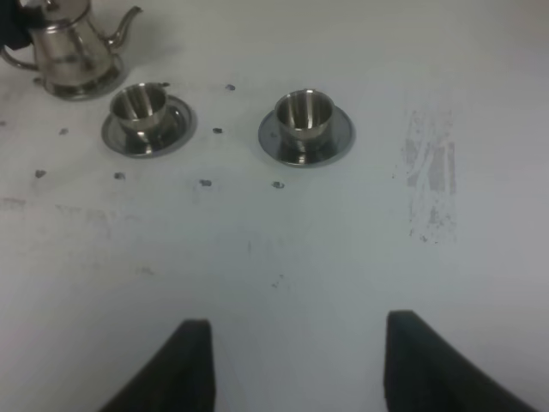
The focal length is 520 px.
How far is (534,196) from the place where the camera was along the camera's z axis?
0.456m

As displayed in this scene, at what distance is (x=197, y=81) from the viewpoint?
60.6cm

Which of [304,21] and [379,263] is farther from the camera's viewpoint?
[304,21]

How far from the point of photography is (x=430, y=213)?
0.453 metres

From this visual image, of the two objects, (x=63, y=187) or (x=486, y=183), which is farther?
(x=63, y=187)

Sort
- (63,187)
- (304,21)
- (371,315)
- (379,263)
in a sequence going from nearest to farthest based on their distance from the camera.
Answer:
(371,315) → (379,263) → (63,187) → (304,21)

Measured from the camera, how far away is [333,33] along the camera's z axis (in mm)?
646

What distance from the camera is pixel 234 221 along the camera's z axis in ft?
1.523

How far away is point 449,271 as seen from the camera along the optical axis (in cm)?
41.4

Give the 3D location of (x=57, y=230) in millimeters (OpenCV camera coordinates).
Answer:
(-196, 19, 474)

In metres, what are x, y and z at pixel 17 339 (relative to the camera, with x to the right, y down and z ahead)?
(-0.198, 0.101, 0.405)

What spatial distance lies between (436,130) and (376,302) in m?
0.210

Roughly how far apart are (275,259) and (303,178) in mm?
97

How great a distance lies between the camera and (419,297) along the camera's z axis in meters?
0.401

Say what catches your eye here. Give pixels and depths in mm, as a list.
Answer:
- teapot [73, 51]: 553 mm
- teacups [141, 103]: 538 mm

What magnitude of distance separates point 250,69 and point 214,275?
11.34 inches

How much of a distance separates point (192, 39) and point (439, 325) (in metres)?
0.469

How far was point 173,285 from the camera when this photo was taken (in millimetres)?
426
